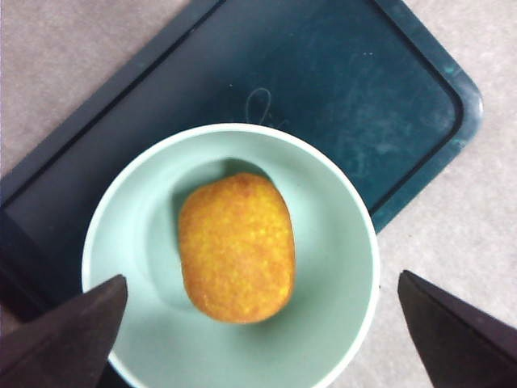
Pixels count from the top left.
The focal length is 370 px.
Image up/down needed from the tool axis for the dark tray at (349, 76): Up
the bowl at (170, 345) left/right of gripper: Left
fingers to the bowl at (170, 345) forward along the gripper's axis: 4 centimeters
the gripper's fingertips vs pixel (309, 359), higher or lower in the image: Higher
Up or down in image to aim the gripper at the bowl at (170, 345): Down
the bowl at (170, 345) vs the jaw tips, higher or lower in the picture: Lower
